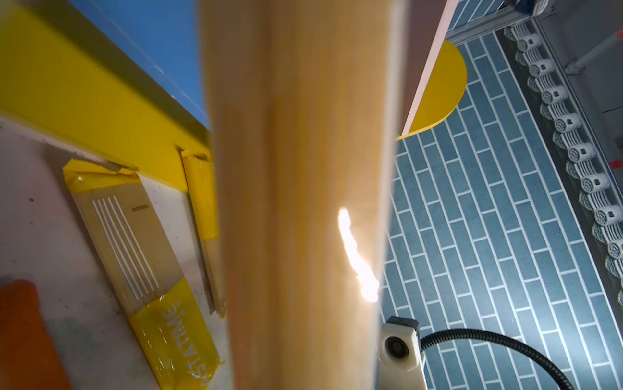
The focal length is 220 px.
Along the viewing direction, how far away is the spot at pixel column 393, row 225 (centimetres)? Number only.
65.7
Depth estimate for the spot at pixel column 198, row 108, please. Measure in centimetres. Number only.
23.7
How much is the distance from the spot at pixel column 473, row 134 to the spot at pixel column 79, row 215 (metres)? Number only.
0.857
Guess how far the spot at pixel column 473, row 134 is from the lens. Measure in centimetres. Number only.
63.0
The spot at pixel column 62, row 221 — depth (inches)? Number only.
8.3
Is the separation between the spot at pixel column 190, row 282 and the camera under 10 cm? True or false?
false
